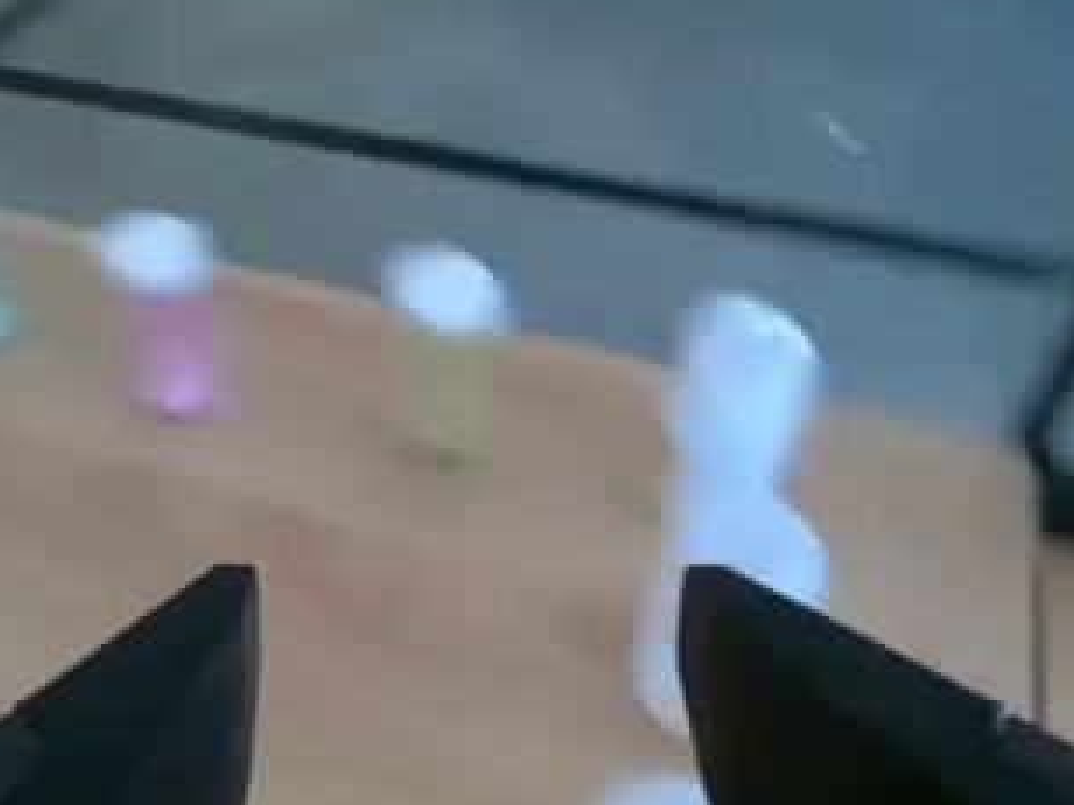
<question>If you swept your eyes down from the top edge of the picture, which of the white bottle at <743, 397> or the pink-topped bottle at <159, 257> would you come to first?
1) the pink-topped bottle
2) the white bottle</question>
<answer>1) the pink-topped bottle</answer>
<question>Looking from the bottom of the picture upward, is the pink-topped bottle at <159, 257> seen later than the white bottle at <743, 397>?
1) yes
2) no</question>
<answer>1) yes</answer>
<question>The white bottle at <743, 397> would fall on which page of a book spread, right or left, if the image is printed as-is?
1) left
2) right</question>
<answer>2) right</answer>
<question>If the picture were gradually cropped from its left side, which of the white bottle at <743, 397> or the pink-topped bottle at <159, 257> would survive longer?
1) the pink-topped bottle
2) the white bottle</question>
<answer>2) the white bottle</answer>
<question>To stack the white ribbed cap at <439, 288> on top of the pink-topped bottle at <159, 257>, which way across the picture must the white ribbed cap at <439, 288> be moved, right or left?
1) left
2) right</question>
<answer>1) left</answer>
